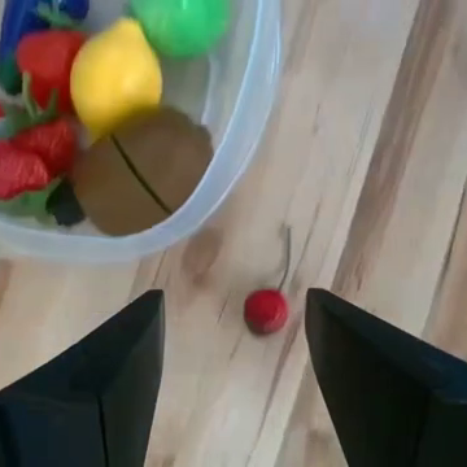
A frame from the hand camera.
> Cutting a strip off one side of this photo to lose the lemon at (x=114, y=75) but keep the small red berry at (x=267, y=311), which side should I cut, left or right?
left
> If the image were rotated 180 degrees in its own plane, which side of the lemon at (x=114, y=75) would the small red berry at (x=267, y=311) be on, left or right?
left
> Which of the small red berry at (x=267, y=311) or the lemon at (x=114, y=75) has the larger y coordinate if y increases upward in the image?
the lemon
